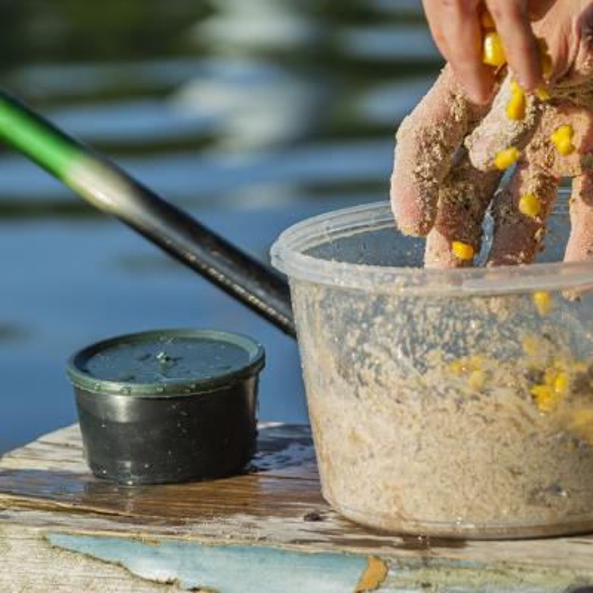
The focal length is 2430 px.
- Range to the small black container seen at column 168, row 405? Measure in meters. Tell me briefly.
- 0.988 m from the camera.
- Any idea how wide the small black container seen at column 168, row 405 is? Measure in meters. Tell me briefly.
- Around 0.074 m across.
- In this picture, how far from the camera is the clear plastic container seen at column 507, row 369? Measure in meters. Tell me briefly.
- Approximately 0.900 m.
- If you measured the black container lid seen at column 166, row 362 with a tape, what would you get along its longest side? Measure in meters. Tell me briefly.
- It comes to about 0.083 m.
